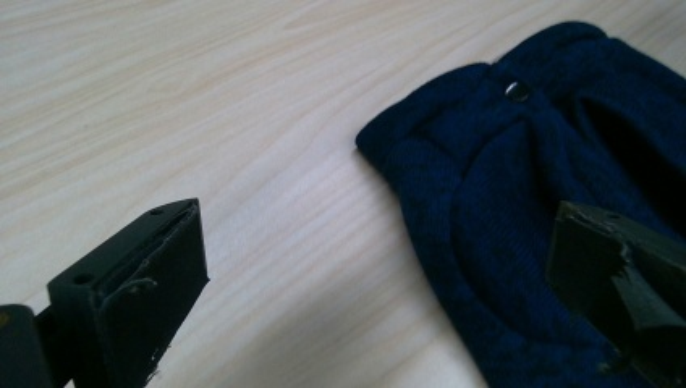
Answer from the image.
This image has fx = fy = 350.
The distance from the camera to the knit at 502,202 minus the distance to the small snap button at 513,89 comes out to -3.2 cm.
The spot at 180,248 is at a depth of 7.8 cm.
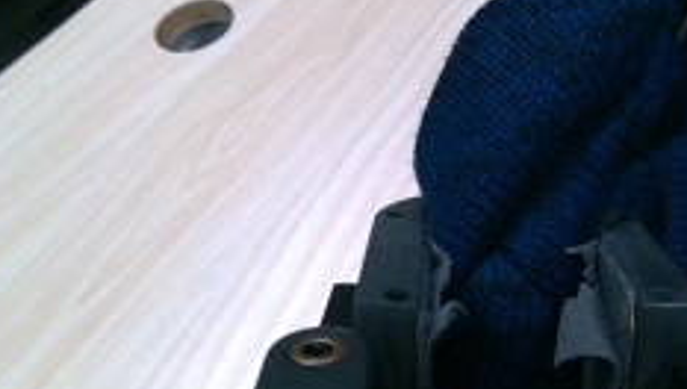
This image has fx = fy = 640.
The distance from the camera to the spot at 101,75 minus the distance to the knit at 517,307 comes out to 33.0 cm.
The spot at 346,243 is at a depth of 30.3 cm.
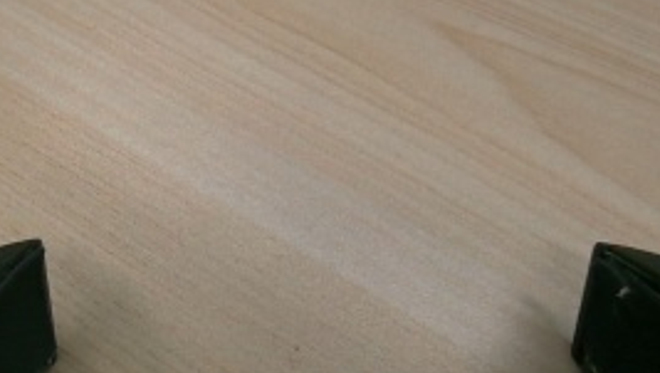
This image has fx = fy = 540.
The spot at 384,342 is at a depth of 10.4 cm.
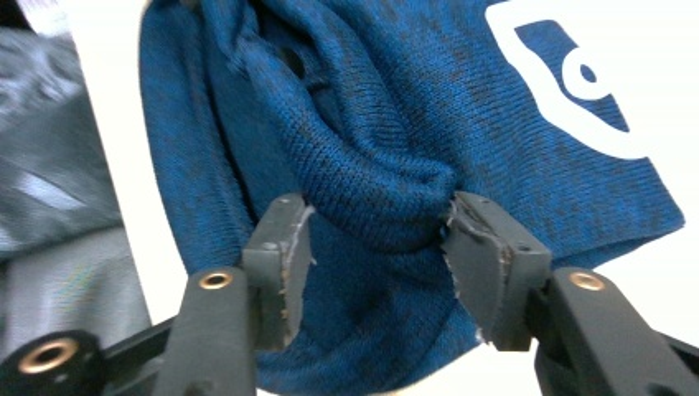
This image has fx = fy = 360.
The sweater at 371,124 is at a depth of 11.3 cm.
